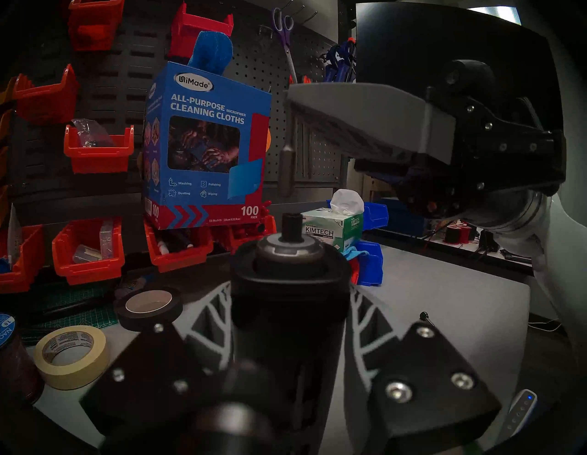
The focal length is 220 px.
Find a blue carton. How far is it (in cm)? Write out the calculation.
Location: (206, 120)
Opposite edges: (197, 226), (210, 73)
Size in the image = √((210 − 197)² + (226 − 73)²) = 154 px
True size ≈ 23.4 cm
Depth = focal length × true size / size in the image = 220 × 23.4 / 154 = 33.4 cm
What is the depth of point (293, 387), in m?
0.103
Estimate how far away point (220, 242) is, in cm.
44.0
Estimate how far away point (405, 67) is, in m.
0.490
